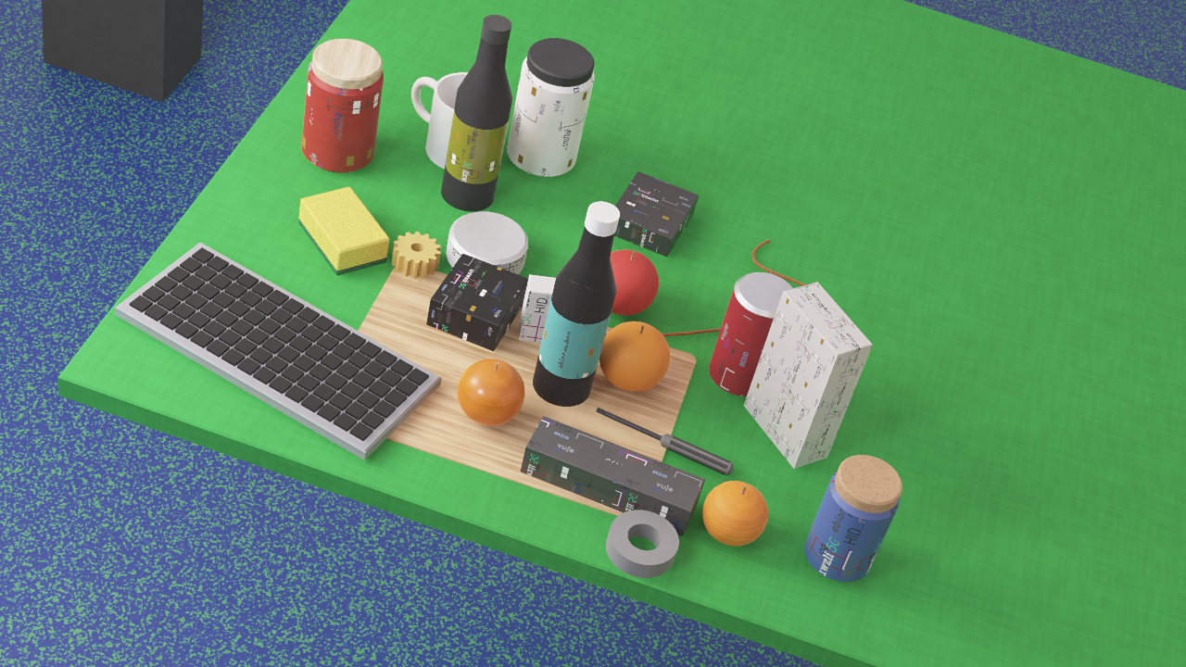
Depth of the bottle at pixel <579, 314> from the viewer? ~1.72 meters
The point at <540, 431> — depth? ~1.73 meters
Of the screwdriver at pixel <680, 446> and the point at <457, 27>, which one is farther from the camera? the point at <457, 27>
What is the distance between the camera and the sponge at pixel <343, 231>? ~1.89 meters
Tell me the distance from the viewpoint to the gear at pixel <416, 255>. ~1.90 meters
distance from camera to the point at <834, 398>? ~1.75 meters
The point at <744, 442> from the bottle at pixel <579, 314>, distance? ~0.23 meters
